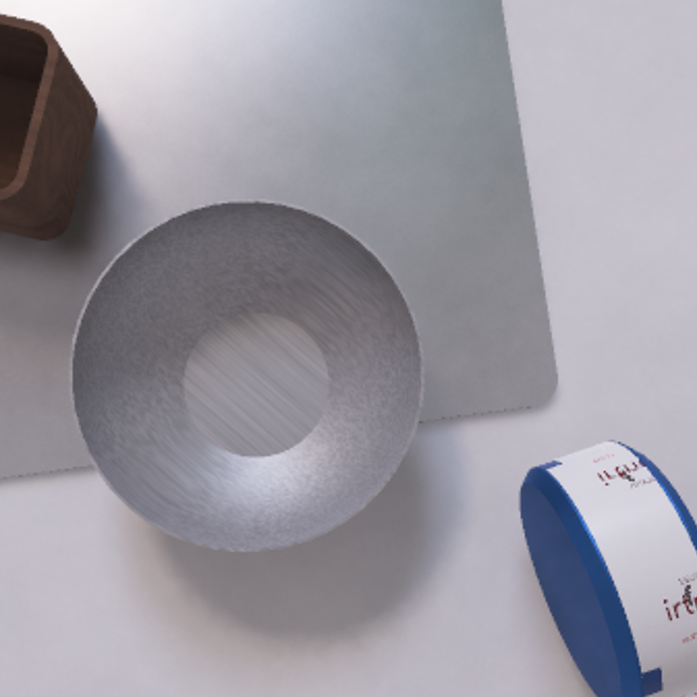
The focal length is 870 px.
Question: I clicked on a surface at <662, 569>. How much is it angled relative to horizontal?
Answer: 9 deg

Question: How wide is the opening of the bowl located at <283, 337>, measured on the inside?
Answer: 117mm

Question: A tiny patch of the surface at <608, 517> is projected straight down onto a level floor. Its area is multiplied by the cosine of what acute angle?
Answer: 34 deg

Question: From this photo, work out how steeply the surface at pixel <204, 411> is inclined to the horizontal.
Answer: 0 deg

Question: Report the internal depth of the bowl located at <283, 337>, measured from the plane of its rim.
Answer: 36mm

